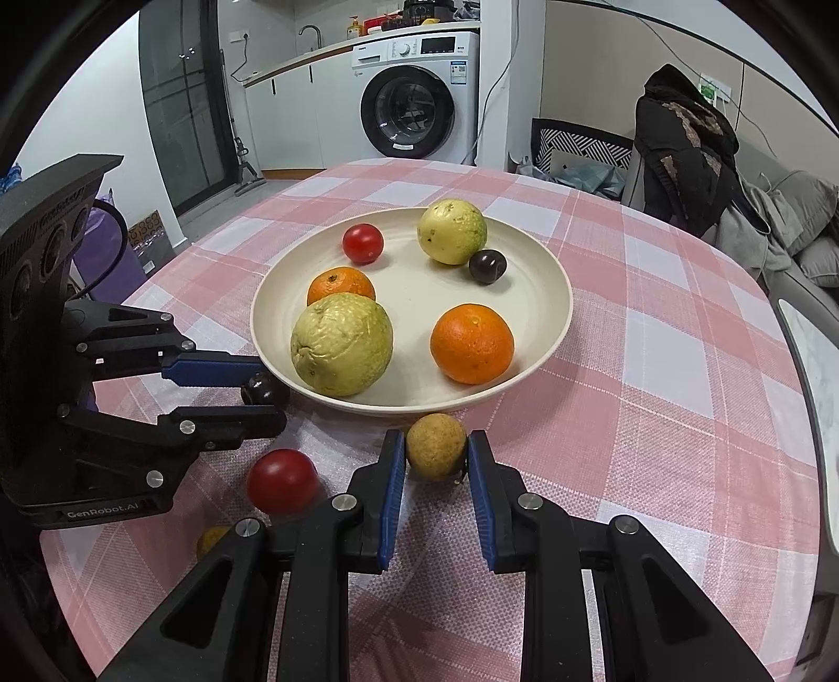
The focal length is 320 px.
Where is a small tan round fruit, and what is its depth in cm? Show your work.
Pixel: (437, 446)
Edges: (436, 414), (436, 481)
Size in the image = 481 - 414 = 67 px
Actual size ≈ 2.5 cm
Depth = focal length · actual size / size in the image = 320 · 2.5 / 67 = 11.9 cm
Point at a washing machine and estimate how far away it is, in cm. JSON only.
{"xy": [415, 113], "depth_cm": 120.8}
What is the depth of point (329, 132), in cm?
141.2
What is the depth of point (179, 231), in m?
1.126
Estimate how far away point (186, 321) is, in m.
0.209
